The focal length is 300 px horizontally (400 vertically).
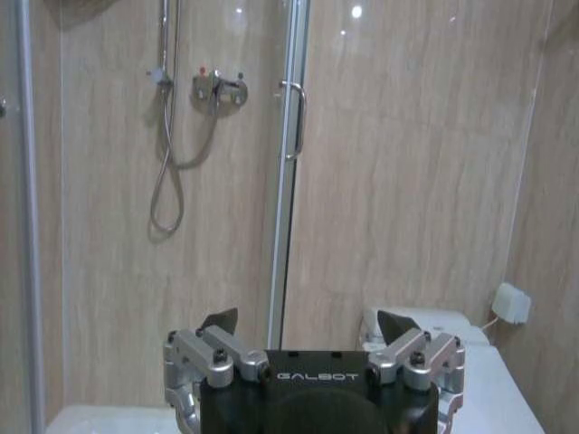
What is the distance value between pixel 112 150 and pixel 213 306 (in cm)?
60.6

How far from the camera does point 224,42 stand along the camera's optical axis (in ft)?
3.769

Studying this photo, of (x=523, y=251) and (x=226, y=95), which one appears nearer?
(x=226, y=95)

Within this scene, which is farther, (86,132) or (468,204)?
(468,204)

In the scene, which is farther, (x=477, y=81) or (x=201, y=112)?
(x=477, y=81)

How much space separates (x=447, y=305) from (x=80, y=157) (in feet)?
5.363

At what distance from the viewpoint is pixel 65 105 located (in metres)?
1.096

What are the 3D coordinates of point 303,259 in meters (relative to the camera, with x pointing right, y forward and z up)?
(0.038, 1.276, -0.135)

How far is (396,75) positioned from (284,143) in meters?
0.700

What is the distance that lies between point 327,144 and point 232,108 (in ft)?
1.311

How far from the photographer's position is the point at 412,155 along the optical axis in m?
1.294

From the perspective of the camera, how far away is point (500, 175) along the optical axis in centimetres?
135.6

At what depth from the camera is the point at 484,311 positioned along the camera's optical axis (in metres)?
1.416

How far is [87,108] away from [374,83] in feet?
3.725

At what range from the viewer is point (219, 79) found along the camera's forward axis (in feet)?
3.518

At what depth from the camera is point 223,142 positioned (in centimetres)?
118.4

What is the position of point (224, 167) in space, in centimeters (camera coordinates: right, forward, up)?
(-28.3, 119.4, 15.0)

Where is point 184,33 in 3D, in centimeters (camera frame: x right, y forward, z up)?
(-42.4, 112.6, 52.9)

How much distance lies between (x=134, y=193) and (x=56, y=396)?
0.675m

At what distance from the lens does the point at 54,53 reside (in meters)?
1.048

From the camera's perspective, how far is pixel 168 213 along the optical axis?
1181 millimetres
